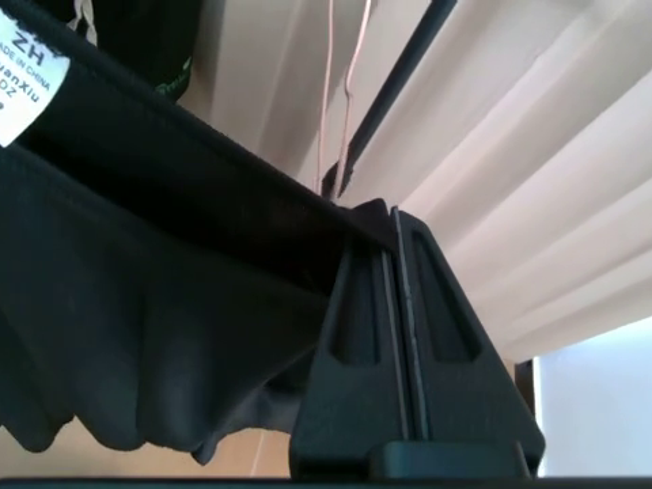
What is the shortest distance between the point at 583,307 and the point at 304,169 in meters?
0.829

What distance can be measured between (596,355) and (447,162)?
2.587 ft

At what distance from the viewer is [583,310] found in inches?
45.09

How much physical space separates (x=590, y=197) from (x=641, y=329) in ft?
1.662

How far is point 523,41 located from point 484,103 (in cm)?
11.7

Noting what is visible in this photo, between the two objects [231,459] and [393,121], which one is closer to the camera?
[393,121]

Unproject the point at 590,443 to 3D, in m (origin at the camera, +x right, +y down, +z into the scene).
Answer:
(0.706, 0.533, 1.118)

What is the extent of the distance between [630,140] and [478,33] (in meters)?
0.313

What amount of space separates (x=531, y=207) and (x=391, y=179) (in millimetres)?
297

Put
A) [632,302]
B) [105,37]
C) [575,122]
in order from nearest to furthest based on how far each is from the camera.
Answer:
[105,37]
[575,122]
[632,302]

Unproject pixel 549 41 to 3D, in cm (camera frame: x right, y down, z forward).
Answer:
(32.5, -29.5, 61.3)

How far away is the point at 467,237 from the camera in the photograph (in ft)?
3.314

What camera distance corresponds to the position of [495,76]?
2.238ft

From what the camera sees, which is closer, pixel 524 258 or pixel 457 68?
pixel 457 68

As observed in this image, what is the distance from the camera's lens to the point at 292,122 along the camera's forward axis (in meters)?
0.905

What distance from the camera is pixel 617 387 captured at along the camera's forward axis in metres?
1.092

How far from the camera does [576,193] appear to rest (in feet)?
2.678

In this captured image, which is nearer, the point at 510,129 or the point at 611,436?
the point at 510,129

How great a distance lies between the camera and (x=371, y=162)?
974 millimetres

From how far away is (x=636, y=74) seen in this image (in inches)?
23.84

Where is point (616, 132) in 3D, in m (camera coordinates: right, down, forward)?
(0.477, -0.184, 0.686)

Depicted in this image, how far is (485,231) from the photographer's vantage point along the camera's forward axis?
3.224ft

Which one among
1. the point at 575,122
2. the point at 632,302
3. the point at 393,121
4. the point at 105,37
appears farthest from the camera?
the point at 632,302
